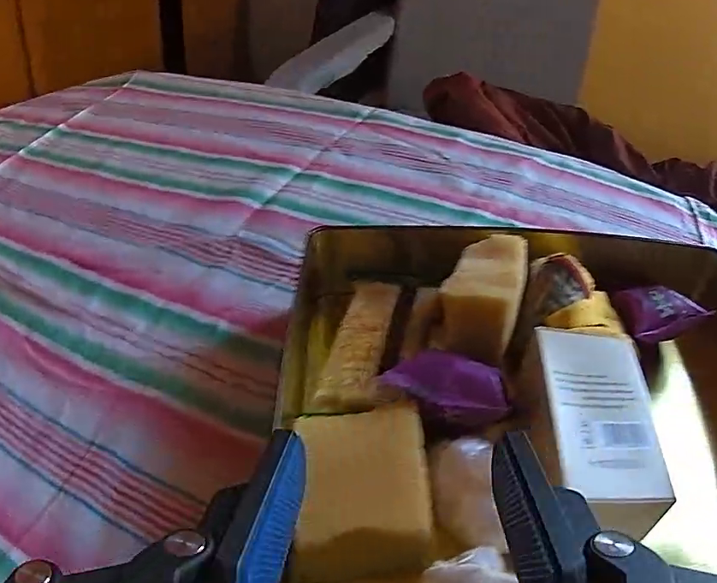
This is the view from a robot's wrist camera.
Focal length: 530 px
If you measured straight from the spot at pixel [127, 288] to the spot at pixel [337, 502] with a ruler, what would you get?
A: 9.3 cm
B: 14.3 cm
C: 22.1 cm
C: 22.1 cm
Which of the spot at pixel [692, 221] and the spot at pixel [581, 538] is at the greater distance from the camera?
A: the spot at pixel [581, 538]
B: the spot at pixel [692, 221]
B: the spot at pixel [692, 221]
Quick one: the spot at pixel [337, 502] or the spot at pixel [44, 189], which is farther out from the camera?
A: the spot at pixel [44, 189]
B: the spot at pixel [337, 502]
A: the spot at pixel [44, 189]
I'm trying to tell which is farther from the camera, the spot at pixel [151, 56] or the spot at pixel [564, 114].
A: the spot at pixel [564, 114]
B: the spot at pixel [151, 56]
B: the spot at pixel [151, 56]
Could you estimate how far the spot at pixel [127, 288] is from the camera?
A: 65.8 cm
B: 33.1 cm
B: 33.1 cm
Using depth, how far is the spot at pixel [581, 538] from the spot at pixel [44, 189]?
A: 198.7 cm
B: 394.4 cm
C: 50.4 cm
D: 100.1 cm
C: 50.4 cm
